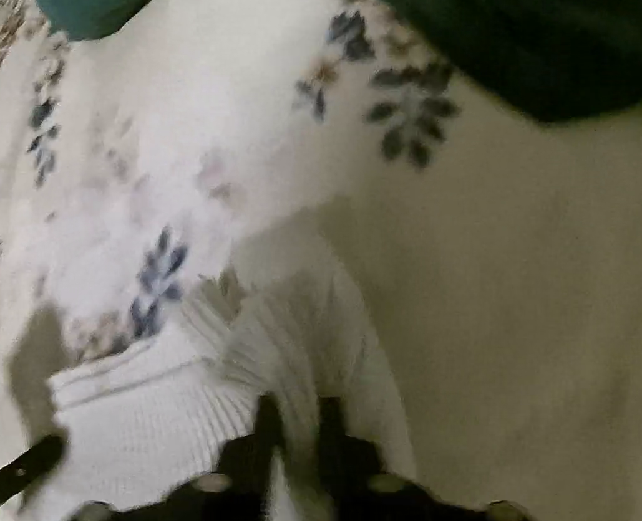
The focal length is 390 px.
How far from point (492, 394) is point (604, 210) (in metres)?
0.081

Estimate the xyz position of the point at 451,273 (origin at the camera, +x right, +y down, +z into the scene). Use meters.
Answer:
(0.047, 0.004, 0.134)

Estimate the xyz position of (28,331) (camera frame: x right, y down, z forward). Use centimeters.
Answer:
(-25.4, 5.5, 26.0)

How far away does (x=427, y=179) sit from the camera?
140 millimetres

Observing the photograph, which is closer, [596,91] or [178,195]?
[596,91]

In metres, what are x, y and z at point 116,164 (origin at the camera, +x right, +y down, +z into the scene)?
(-0.129, -0.065, 0.218)

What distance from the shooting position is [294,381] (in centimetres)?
13.5

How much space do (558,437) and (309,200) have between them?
0.447 feet

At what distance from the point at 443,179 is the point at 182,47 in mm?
177

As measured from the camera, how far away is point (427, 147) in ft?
0.461

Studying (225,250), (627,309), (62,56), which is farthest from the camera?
(62,56)

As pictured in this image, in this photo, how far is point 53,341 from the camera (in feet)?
0.787

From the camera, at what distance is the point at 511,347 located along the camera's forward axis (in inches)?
4.85

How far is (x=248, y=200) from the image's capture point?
171 millimetres

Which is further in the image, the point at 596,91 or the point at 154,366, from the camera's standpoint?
the point at 154,366

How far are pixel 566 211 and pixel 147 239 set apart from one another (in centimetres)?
20.2

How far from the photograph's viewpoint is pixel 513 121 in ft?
0.420

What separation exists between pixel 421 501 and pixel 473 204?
0.102m

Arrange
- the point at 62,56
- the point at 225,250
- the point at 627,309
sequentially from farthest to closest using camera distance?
the point at 62,56 > the point at 225,250 > the point at 627,309

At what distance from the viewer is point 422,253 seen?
0.139 m

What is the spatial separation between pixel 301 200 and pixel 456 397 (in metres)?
0.099

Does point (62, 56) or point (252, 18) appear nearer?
point (252, 18)

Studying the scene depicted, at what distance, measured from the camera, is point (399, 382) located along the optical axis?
138 mm
